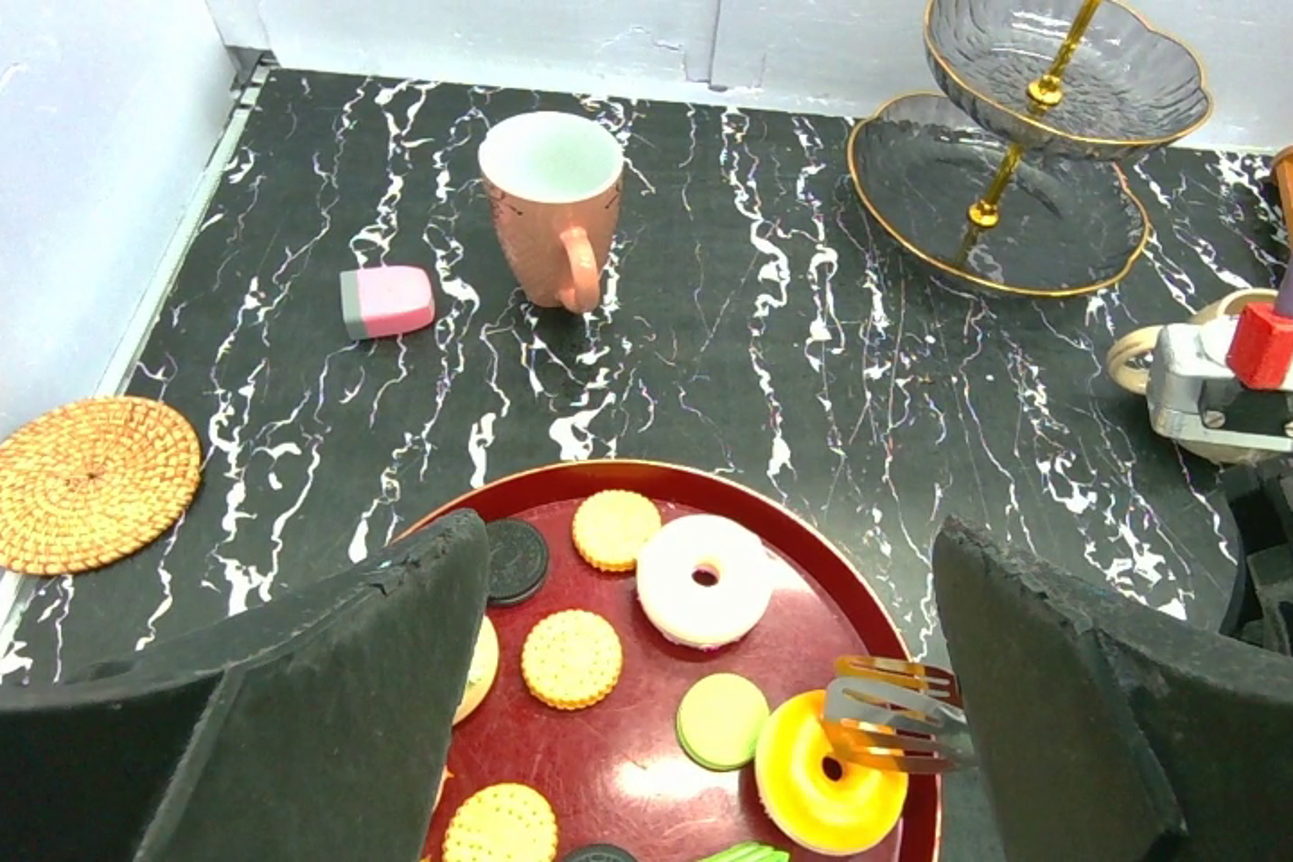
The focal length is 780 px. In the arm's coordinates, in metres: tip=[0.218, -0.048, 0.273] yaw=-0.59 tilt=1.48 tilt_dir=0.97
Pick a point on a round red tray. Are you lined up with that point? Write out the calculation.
Round red tray: at (598, 758)
Spot straight below the gripper: (637, 786)
Error right in the picture ≈ -0.019 m
Error up in the picture ≈ 0.012 m
Picture right, in the arm's axes = (cos(yaw), sin(yaw)) = (cos(-0.59), sin(-0.59)) = (0.831, -0.556)
Picture up, in the arm's axes = (-sin(yaw), cos(yaw)) = (0.556, 0.831)
Move = error right × picture right + error up × picture up = -0.019 × (0.831, -0.556) + 0.012 × (0.556, 0.831) = (-0.009, 0.021) m
Goal = tip + move = (0.218, -0.048) + (-0.009, 0.021) = (0.209, -0.027) m
Length of the move = √((-0.009)² + 0.021²) = 0.023 m
Lined up (within 0.02 m)? 0.023 ≥ 0.02, so no
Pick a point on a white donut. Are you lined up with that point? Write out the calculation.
White donut: at (704, 564)
Spot straight below the gripper: (637, 786)
Error right in the picture ≈ 0.028 m
Error up in the picture ≈ 0.104 m
Picture right, in the arm's axes = (cos(yaw), sin(yaw)) = (cos(-0.59), sin(-0.59)) = (0.831, -0.556)
Picture up, in the arm's axes = (-sin(yaw), cos(yaw)) = (0.556, 0.831)
Move = error right × picture right + error up × picture up = 0.028 × (0.831, -0.556) + 0.104 × (0.556, 0.831) = (0.081, 0.071) m
Goal = tip + move = (0.218, -0.048) + (0.081, 0.071) = (0.299, 0.023) m
Length of the move = √(0.081² + 0.071²) = 0.108 m
Lined up (within 0.02 m)? 0.108 ≥ 0.02, so no
